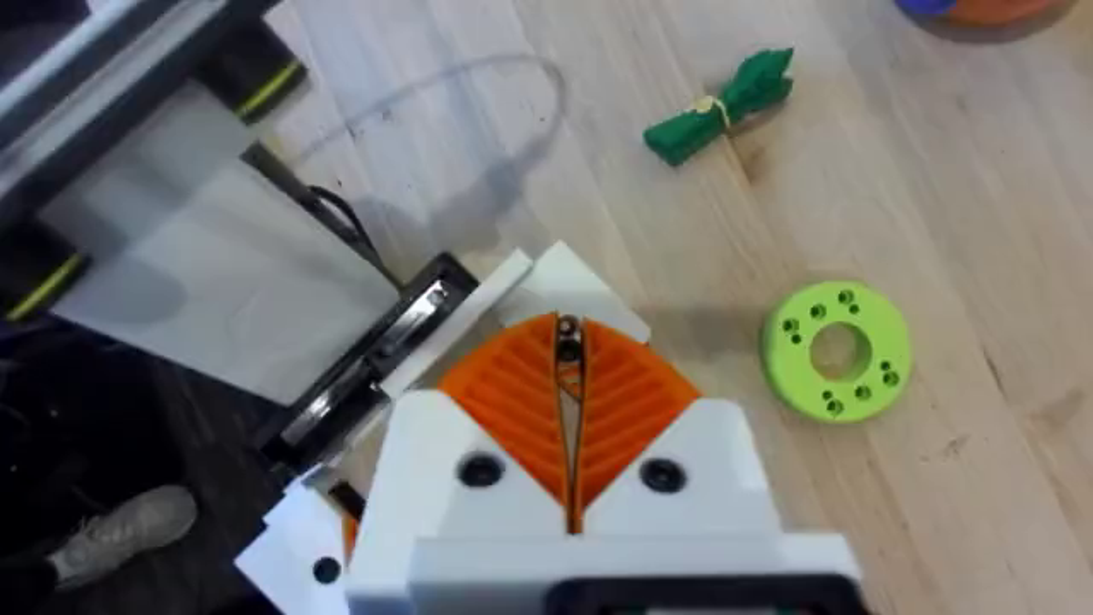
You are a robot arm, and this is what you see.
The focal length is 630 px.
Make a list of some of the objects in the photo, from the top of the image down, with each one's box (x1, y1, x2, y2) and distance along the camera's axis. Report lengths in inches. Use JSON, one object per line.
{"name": "green cloth bundle", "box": [644, 50, 794, 166], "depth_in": 15.8}
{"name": "lime green plastic ring", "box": [762, 282, 912, 424], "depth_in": 15.6}
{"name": "gray shoe", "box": [48, 485, 196, 589], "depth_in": 51.1}

